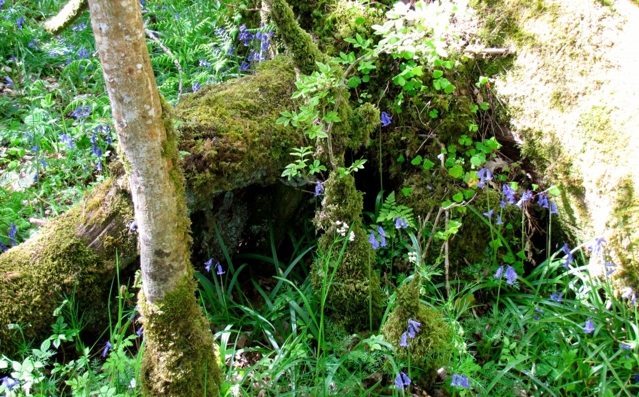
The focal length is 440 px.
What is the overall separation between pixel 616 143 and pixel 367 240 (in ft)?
4.50

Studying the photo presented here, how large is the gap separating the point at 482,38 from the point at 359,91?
33.7 inches

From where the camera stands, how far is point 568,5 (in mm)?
2543

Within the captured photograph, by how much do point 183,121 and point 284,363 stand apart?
139cm

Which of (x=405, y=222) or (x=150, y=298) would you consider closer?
(x=150, y=298)

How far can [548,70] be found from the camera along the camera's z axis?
2539 millimetres

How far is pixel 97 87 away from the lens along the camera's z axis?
4.11 m

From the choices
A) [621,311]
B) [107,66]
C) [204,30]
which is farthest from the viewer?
[204,30]

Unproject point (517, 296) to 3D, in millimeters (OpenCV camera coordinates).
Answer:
(1186, 592, 2611)

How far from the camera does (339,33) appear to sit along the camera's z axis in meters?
3.03

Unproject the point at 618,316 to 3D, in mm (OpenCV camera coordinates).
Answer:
(1525, 601, 2217)

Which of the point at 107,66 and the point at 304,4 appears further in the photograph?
the point at 304,4

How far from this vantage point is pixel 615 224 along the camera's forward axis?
7.36ft

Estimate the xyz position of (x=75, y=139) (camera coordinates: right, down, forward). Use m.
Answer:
(-1.71, -0.41, 3.05)

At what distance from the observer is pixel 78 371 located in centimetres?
229

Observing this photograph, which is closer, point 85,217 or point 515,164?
point 85,217

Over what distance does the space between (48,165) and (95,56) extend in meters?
1.82

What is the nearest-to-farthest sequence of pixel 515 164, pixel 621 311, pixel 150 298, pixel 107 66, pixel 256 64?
pixel 107 66 < pixel 150 298 < pixel 621 311 < pixel 515 164 < pixel 256 64

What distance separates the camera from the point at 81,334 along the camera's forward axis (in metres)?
2.38

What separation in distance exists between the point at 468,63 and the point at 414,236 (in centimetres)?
123

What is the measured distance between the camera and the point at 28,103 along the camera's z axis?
4.30 meters

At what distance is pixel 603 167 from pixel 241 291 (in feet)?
7.14

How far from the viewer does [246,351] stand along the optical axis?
2533 mm
